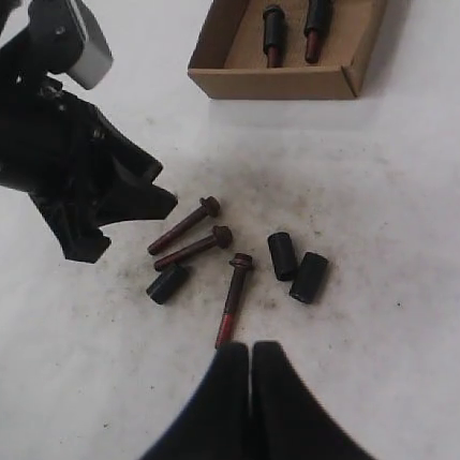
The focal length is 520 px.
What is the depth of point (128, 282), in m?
0.46
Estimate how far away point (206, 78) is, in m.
0.47
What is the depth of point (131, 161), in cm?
39.4
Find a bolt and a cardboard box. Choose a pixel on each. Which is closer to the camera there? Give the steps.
Bolt: at (209, 208), depth ≈ 43.7 cm
Cardboard box: at (228, 31), depth ≈ 51.8 cm
Comparison: 43.7 < 51.8
Closer to the camera: bolt
